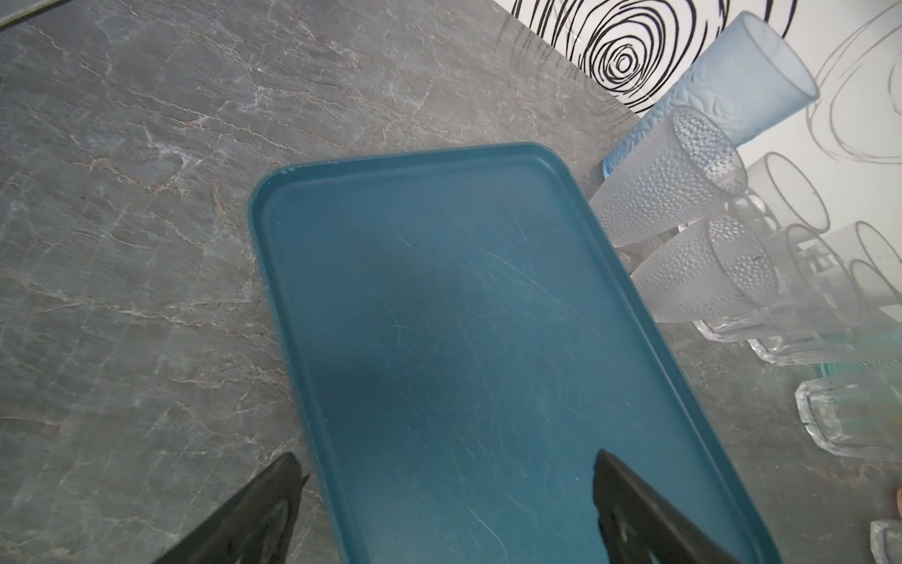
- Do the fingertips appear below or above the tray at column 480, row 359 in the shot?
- The fingertips appear below the tray at column 480, row 359 in the shot.
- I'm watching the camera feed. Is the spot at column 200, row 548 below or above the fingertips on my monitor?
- The spot at column 200, row 548 appears below the fingertips in the shot.
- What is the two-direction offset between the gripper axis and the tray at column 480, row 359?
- It's 24 millimetres to the right and 48 millimetres down in the gripper's frame.
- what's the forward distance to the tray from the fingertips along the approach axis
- Around 108 millimetres forward.
